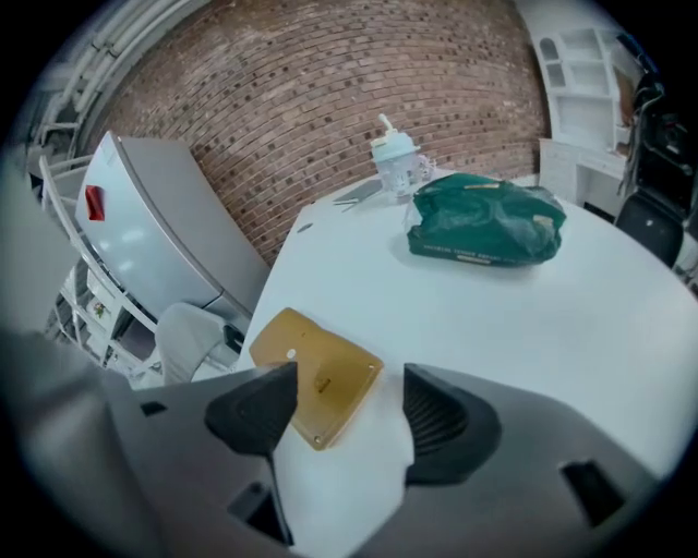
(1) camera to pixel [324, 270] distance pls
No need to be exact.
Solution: I'd estimate 27 cm.
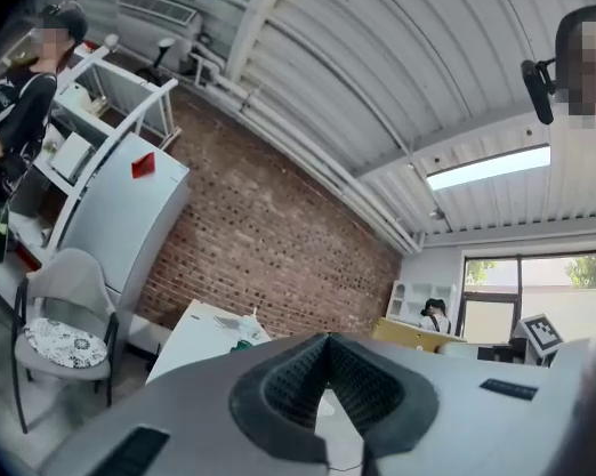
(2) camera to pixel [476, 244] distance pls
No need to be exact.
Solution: I'd estimate 201 cm.
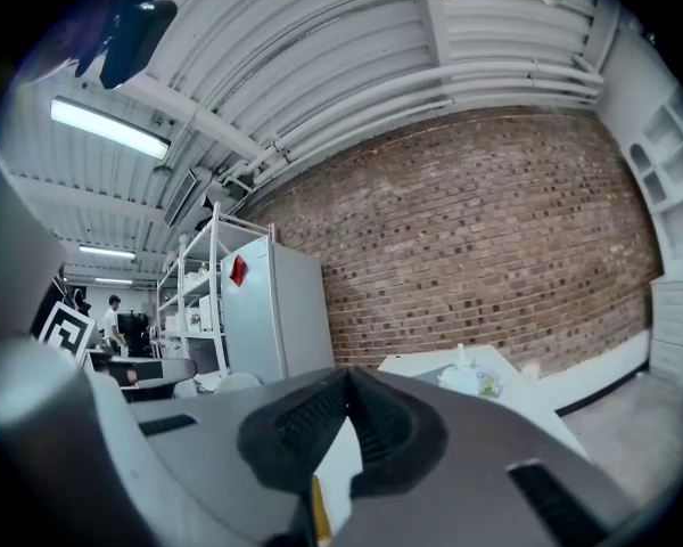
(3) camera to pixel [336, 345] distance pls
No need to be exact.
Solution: I'd estimate 133 cm.
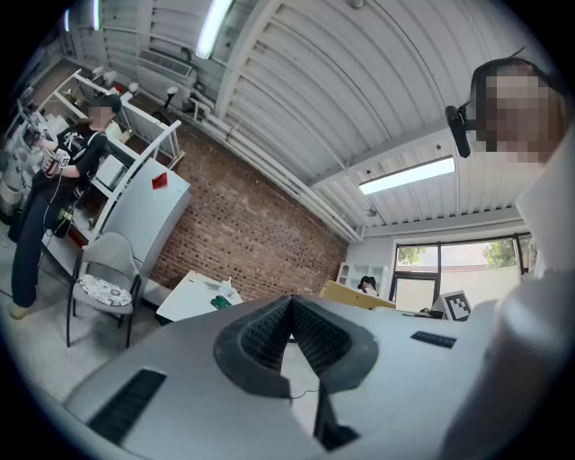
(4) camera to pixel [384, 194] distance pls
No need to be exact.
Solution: I'd estimate 211 cm.
